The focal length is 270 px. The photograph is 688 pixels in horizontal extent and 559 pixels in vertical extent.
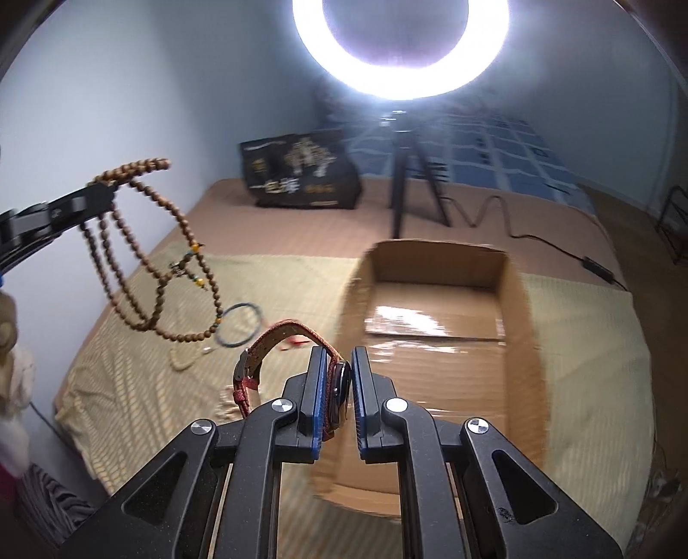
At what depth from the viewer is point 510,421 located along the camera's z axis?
0.182 m

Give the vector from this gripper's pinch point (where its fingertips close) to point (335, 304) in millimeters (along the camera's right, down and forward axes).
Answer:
(-5, -14, 195)

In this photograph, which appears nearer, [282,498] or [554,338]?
[282,498]

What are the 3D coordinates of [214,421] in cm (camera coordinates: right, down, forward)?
(-13.7, 15.0, 24.3)

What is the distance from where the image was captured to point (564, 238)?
33.2cm

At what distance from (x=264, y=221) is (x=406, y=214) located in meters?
0.269

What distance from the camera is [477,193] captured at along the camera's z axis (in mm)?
450

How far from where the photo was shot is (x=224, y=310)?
35.0 cm

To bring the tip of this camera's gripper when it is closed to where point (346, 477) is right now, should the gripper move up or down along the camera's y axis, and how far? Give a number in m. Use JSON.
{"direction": "down", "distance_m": 0.128}

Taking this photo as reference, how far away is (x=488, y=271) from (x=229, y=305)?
0.342 meters

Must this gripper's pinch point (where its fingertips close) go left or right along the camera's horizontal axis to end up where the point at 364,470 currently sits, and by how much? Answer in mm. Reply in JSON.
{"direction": "right", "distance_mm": 22}

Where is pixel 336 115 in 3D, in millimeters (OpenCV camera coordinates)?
(-9, -735, 978)

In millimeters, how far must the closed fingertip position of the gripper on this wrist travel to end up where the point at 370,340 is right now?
151

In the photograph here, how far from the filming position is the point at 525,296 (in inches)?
8.24

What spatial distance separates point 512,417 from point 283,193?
50.5 cm

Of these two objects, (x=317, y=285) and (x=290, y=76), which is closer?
(x=317, y=285)

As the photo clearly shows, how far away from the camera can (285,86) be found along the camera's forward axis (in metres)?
0.783

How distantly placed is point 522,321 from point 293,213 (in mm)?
426

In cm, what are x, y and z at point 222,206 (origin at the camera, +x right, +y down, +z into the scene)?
(-28.2, -19.3, 57.8)

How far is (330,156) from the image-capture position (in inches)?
16.10

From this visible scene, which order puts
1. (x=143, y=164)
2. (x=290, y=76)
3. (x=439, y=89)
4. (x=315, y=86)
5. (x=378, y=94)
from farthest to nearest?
(x=315, y=86), (x=290, y=76), (x=378, y=94), (x=439, y=89), (x=143, y=164)

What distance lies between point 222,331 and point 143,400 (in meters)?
0.161

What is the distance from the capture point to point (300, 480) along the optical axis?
0.192 meters

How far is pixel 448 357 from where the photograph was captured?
0.246 meters

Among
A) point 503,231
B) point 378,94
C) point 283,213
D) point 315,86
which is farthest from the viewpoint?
point 315,86

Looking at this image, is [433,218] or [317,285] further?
[433,218]

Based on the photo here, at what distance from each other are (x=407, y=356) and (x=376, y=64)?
33.6 cm
